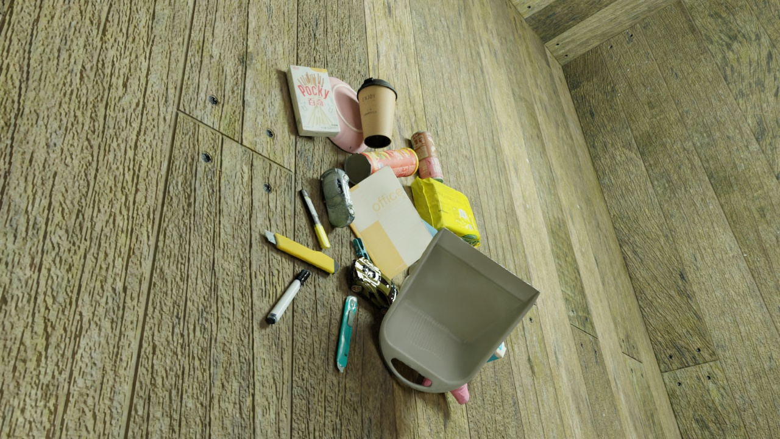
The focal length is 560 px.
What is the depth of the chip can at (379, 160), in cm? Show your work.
Edges: (344, 170), (418, 159)
Physical size across the view ≈ 17.0 cm
Apparent size = √((418 - 344)² + (170 - 159)²) = 75 px
Distance = focal length × physical size / apparent size = 560 × 17.0 / 75 = 126.9 cm
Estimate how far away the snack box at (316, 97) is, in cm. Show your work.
Edges: (306, 66), (320, 136)
Physical size across the view ≈ 14.8 cm
Apparent size = √((320 - 306)² + (136 - 66)²) = 71 px
Distance = focal length × physical size / apparent size = 560 × 14.8 / 71 = 116.7 cm
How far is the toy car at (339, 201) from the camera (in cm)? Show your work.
Edges: (332, 168), (342, 227)
Physical size across the view ≈ 11.9 cm
Apparent size = √((342 - 332)² + (227 - 168)²) = 60 px
Distance = focal length × physical size / apparent size = 560 × 11.9 / 60 = 111.1 cm
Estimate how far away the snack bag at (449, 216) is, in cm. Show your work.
Edges: (416, 177), (479, 246)
Physical size across the view ≈ 24.0 cm
Apparent size = √((479 - 416)² + (246 - 177)²) = 93 px
Distance = focal length × physical size / apparent size = 560 × 24.0 / 93 = 144.5 cm
